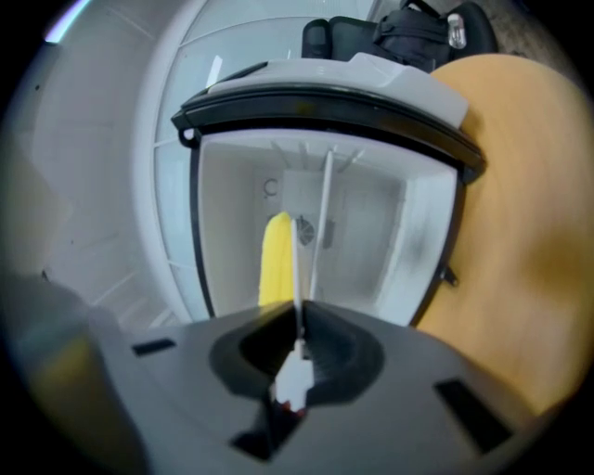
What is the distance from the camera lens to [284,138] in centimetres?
16.0

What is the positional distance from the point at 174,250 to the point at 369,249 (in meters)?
1.463

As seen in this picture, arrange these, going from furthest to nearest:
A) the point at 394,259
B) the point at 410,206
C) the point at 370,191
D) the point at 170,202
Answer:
the point at 170,202 → the point at 370,191 → the point at 394,259 → the point at 410,206

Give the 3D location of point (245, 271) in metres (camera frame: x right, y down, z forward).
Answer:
(-0.145, 0.100, 0.362)

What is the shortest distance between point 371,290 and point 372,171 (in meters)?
0.339

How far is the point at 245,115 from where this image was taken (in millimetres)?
128

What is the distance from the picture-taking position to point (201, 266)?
0.701ft

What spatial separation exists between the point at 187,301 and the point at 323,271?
5.518ft

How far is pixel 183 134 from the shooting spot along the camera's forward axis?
13.9 centimetres

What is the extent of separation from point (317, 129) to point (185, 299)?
1.873 m

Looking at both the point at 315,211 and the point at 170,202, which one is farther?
the point at 170,202

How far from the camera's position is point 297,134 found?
0.154 meters

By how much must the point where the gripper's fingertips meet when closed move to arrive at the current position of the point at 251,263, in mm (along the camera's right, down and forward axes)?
(-134, 33, 289)

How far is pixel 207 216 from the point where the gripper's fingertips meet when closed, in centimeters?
19.0

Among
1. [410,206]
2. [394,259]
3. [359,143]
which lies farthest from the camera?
[394,259]

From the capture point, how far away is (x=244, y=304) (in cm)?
32.3

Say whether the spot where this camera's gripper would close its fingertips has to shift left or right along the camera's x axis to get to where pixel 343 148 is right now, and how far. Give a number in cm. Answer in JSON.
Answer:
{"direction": "right", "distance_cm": 7.0}

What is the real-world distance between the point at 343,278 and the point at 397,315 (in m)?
0.191

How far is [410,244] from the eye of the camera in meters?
0.251

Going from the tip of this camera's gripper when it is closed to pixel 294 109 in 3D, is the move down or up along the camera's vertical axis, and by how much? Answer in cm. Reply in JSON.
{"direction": "up", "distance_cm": 18.9}

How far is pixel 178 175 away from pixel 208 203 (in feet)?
3.381

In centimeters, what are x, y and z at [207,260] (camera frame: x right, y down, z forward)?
(-15.6, 4.3, 21.2)

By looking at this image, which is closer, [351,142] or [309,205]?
[351,142]

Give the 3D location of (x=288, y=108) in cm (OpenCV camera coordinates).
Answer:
(-1.1, -13.8, 12.0)

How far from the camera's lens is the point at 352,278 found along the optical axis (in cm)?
41.6

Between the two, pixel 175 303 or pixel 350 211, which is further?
pixel 175 303

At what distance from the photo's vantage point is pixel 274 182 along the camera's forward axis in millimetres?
360
